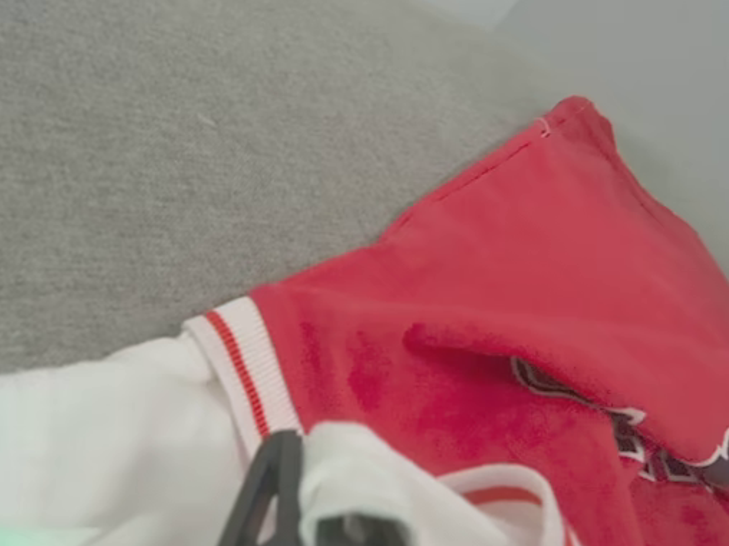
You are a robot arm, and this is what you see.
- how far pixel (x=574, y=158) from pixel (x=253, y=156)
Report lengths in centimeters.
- Between pixel (x=574, y=158) and pixel (x=253, y=156), the distance is 18.5 cm.
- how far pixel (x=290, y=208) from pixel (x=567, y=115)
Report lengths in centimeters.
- Between pixel (x=290, y=208) and pixel (x=567, y=115), the distance is 20.8 cm.
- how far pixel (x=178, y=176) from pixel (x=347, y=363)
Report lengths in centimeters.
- Between pixel (x=178, y=176) and pixel (x=347, y=363), the distance is 6.6 cm.
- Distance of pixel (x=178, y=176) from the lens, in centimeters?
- The distance from the camera to pixel (x=178, y=176) is 17.8 cm.
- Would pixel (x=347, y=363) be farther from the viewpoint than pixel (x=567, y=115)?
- Nope.
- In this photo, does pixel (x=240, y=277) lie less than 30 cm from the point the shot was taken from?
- Yep.
